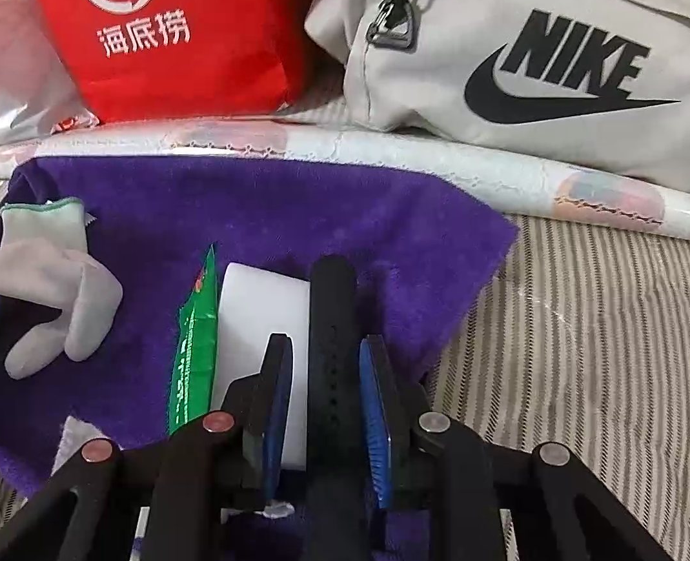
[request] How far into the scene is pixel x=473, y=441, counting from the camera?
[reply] 3.0 in
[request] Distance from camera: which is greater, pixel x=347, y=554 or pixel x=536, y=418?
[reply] pixel x=536, y=418
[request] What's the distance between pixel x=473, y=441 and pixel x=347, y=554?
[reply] 2.0 in
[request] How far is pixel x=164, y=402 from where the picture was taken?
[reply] 7.0 in
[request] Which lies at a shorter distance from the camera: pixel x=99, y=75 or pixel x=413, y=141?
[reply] pixel x=413, y=141
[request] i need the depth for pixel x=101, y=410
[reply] 6.9 in
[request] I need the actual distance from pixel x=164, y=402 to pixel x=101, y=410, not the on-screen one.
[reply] 1.6 in
